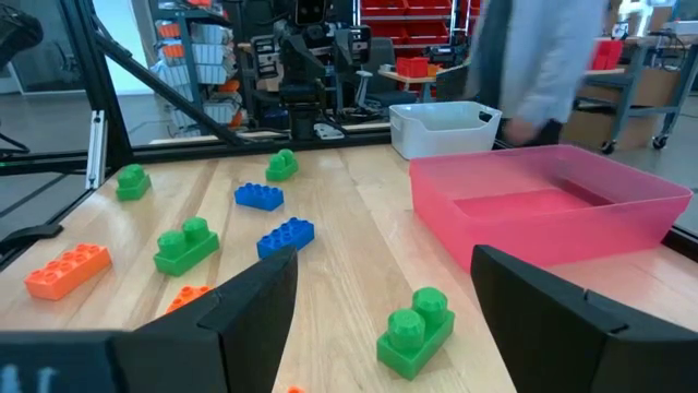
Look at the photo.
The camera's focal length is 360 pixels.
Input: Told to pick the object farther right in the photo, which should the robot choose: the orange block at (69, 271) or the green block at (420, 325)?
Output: the green block
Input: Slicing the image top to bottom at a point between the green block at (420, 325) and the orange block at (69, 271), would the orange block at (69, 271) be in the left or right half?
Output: left
